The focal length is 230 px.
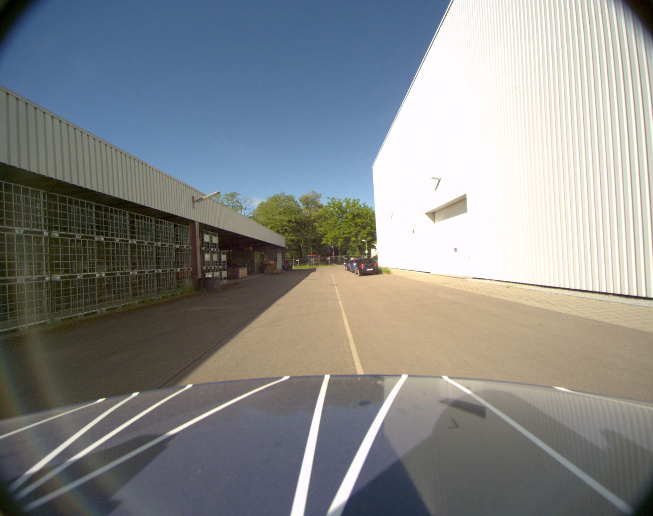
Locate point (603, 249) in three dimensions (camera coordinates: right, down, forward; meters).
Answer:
(7.11, -0.29, 5.90)

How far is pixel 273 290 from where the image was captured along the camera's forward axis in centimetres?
1316

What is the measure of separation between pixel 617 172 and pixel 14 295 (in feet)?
51.2

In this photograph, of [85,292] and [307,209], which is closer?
[85,292]

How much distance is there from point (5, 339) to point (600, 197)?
49.1 feet

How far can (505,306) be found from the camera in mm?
6449

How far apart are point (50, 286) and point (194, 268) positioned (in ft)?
22.3

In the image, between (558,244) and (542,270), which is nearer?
(558,244)

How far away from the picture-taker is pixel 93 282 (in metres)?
6.97

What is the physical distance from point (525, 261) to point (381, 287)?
6.10m

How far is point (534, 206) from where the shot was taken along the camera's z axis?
7797mm

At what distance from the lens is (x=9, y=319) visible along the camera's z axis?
203 inches

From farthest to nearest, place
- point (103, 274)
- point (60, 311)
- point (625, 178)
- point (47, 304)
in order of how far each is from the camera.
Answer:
point (103, 274) → point (60, 311) → point (47, 304) → point (625, 178)

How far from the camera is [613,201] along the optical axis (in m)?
5.65

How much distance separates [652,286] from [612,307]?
769mm

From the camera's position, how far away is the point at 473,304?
7.09 meters

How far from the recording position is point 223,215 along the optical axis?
15965 millimetres

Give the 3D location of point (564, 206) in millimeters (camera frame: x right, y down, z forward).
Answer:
(7047, -1615, 6811)

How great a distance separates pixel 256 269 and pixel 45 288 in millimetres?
21608

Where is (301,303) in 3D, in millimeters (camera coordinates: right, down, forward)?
(-1021, 1684, 9012)

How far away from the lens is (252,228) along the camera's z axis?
22.2 meters

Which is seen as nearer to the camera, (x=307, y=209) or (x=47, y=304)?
(x=47, y=304)

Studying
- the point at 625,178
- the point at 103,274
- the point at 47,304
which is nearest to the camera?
the point at 625,178
